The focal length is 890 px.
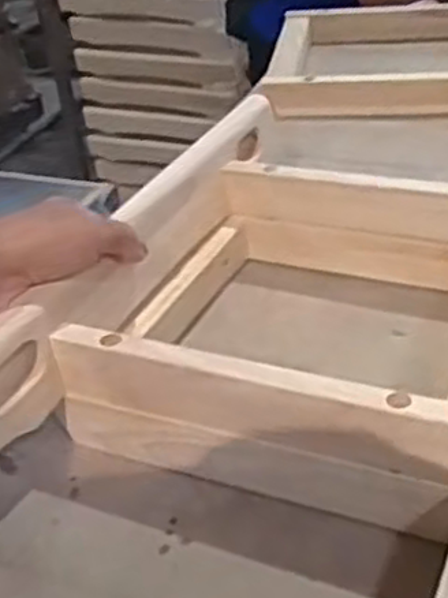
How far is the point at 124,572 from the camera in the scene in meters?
0.534

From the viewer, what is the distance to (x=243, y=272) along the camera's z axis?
0.820 meters

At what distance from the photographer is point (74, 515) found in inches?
22.81

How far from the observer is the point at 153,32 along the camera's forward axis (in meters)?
2.376

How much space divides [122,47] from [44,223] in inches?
76.92

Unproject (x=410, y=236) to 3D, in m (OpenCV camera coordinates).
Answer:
(0.157, -0.052, 0.745)

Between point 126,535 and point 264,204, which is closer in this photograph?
point 126,535

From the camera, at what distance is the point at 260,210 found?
795mm

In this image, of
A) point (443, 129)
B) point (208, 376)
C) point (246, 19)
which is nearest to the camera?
point (208, 376)

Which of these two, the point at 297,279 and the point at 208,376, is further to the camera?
the point at 297,279

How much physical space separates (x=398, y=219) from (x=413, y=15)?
0.649 metres

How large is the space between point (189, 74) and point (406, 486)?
2.046 meters

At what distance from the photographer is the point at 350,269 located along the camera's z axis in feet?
2.573

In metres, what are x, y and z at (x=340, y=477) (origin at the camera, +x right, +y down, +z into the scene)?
(0.071, 0.107, 0.542)

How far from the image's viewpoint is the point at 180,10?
2.311 m

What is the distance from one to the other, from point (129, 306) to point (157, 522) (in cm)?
16.9

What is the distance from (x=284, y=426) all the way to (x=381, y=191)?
27.6cm

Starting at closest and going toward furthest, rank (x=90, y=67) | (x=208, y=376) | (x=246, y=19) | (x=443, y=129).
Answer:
(x=208, y=376) → (x=443, y=129) → (x=246, y=19) → (x=90, y=67)

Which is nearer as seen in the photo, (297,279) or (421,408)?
(421,408)

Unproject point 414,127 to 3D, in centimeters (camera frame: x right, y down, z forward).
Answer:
(22.8, -20.5, 105.6)

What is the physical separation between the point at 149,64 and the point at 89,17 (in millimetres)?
204

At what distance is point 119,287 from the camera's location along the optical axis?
65.6 centimetres

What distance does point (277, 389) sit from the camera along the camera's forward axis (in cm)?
53.3
